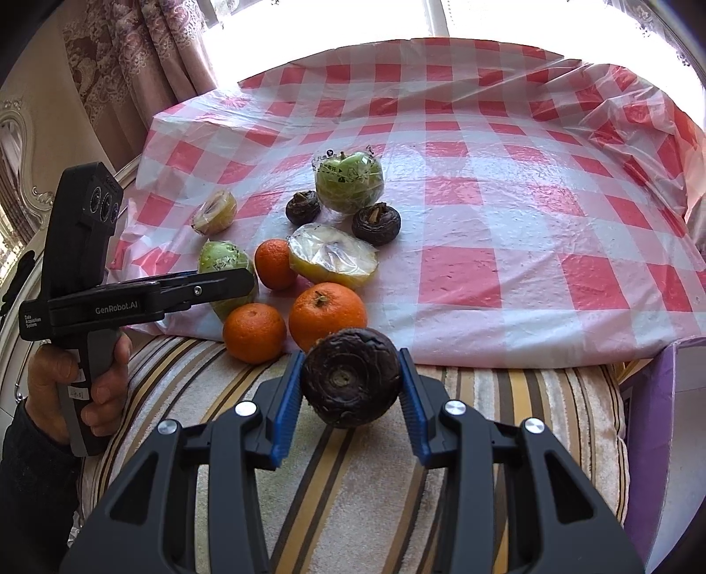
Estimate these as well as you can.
The surface at [478, 228] is at a depth of 0.20 m.
The wrapped whole green fruit at [350, 181] is at a depth of 0.20 m.
The striped cushion at [353, 486] is at a depth of 0.09 m.
The surface at [394, 263] is at a depth of 0.20 m.
The surface at [217, 225] is at a depth of 0.27 m.
The surface at [170, 102] is at a depth of 0.48 m.
